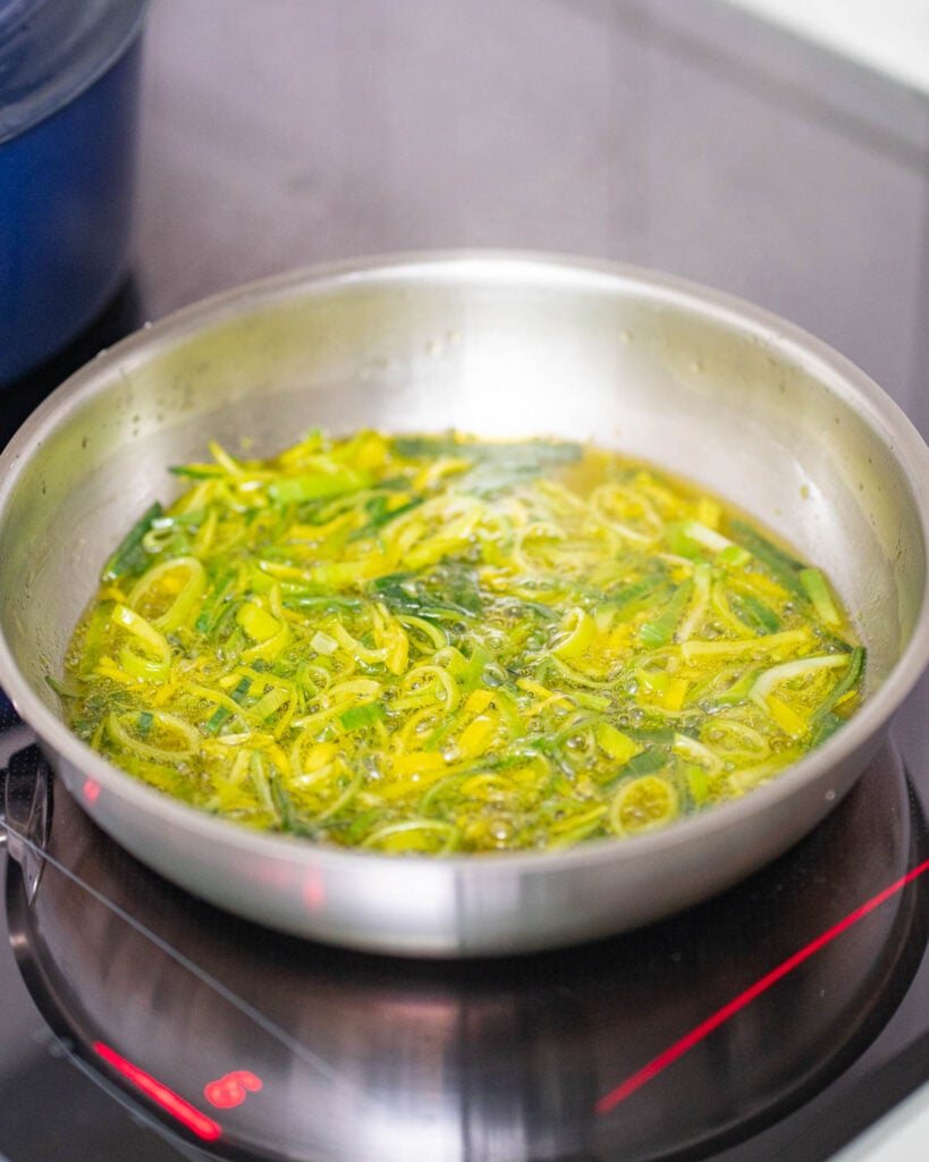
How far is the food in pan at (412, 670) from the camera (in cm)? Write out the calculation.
Endpoints: (75, 625), (865, 670)
Physical size ~ 21.8 cm
Size in the image = sqrt((865 - 75)**2 + (670 - 625)**2) = 791 px
Focal length ~ 2600 px
Distance from the camera = focal length * physical size / size in the image = 2600 * 21.8 / 791 = 71.7 cm
